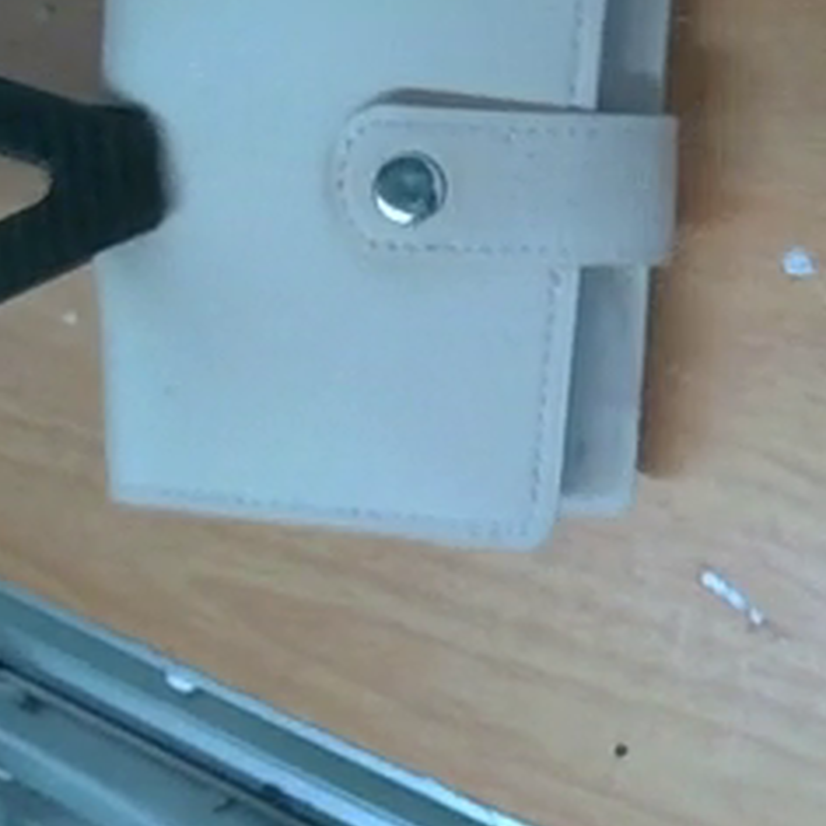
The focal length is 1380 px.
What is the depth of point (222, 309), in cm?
20.4
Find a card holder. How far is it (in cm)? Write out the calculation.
Pixel: (386, 5)
Edge pixels: (164, 155), (675, 172)
Size in pixels = √((675 − 164)² + (172 − 155)²) = 511 px
Real size ≈ 7.4 cm
Distance from the camera = focal length × real size / size in pixels = 1380 × 7.4 / 511 = 20.0 cm
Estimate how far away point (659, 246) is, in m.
0.199
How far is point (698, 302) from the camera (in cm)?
21.9
